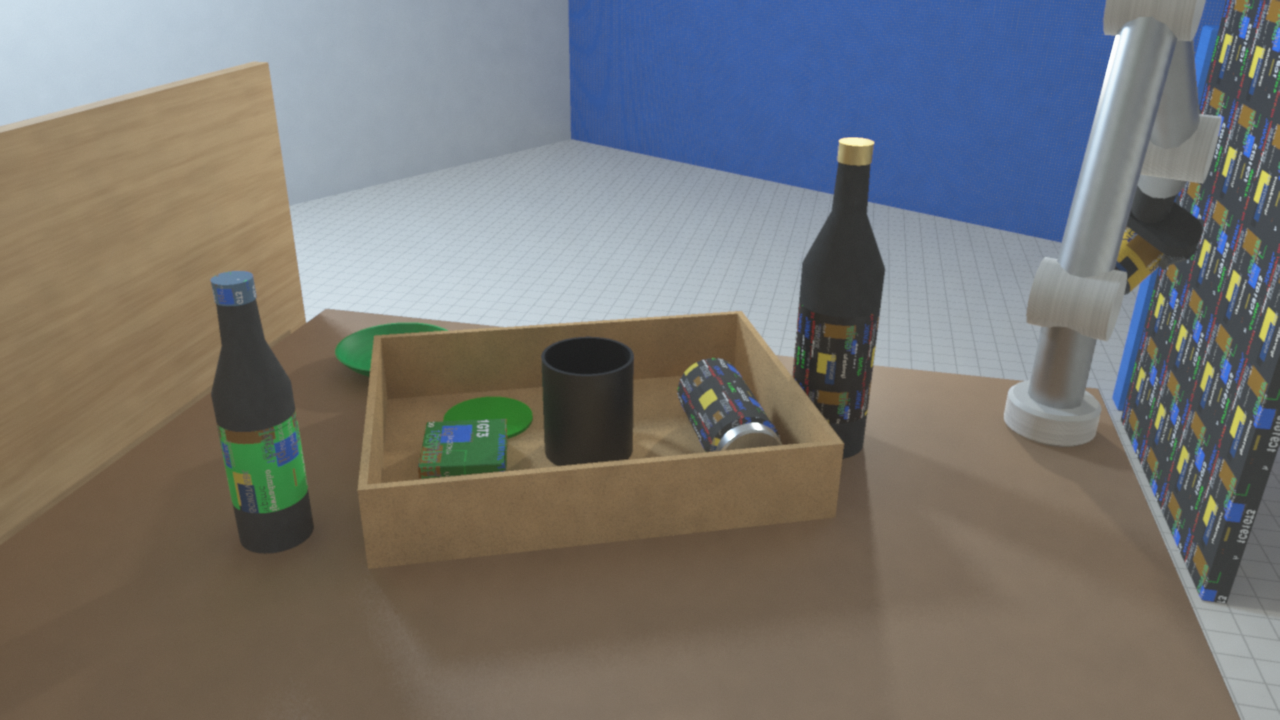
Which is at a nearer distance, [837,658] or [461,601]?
[837,658]

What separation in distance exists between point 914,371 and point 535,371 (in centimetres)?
43.7

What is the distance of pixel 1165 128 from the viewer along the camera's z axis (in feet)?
3.25

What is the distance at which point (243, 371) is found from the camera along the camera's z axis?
2.451 feet

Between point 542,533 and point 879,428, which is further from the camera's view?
point 879,428

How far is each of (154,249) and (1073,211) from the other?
0.92m

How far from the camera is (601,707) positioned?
659 mm

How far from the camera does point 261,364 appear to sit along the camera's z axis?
2.473 ft

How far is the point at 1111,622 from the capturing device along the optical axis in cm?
74.3

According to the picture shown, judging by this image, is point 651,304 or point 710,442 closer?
point 710,442

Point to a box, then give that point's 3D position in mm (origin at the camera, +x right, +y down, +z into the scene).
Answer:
(463, 448), at (-163, 82, 906)

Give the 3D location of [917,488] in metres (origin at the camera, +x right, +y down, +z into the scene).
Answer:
(0.257, 0.119, 0.909)

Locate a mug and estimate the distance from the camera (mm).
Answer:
(587, 401), 890 mm

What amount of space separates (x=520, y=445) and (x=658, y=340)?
0.21 metres

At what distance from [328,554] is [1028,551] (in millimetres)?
583

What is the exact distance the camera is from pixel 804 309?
2.991 ft

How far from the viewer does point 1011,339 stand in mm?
2771

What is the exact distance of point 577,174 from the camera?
171.66 inches

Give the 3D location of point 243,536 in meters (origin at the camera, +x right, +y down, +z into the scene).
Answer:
(-0.327, 0.146, 0.808)
